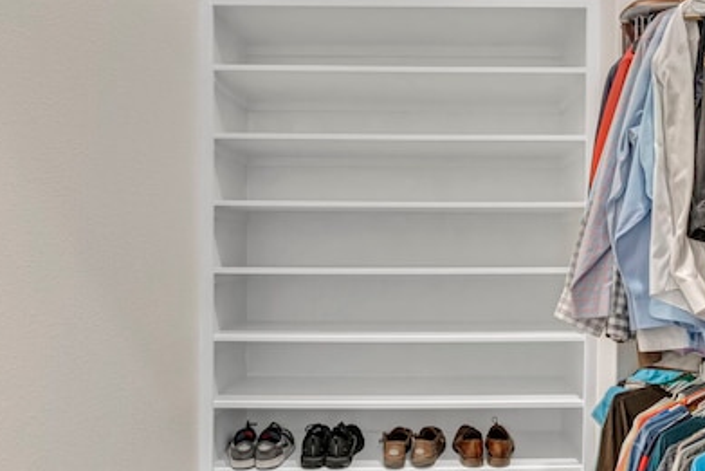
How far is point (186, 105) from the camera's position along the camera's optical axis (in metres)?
2.02

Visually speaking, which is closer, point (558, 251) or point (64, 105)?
point (64, 105)

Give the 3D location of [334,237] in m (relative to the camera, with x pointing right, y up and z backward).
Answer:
(-0.06, -0.01, -2.49)

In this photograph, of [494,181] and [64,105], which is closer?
[64,105]

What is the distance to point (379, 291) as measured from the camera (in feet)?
8.10

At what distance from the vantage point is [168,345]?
1.84m

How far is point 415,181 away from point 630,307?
1.17 m

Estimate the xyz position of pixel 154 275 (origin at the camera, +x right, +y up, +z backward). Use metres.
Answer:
(-0.52, -0.11, -1.74)

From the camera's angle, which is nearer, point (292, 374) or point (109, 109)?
point (109, 109)

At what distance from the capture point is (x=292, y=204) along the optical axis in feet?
6.89

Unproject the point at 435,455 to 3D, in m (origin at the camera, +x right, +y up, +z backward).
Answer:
(0.29, -0.76, -2.09)

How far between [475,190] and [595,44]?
70 cm

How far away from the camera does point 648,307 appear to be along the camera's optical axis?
4.48 feet

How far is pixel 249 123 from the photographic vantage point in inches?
99.7

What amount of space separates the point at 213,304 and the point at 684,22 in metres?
1.59

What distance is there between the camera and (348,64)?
2.47m

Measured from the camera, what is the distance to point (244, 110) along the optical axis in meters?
2.51

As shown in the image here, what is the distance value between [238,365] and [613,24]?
5.81 feet

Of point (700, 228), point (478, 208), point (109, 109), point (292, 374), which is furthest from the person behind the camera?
point (292, 374)

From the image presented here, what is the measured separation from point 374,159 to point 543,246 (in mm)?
748

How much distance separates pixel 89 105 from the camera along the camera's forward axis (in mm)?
1427

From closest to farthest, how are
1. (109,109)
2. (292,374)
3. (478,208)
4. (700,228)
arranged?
(700,228), (109,109), (478,208), (292,374)

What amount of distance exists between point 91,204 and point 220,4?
103cm
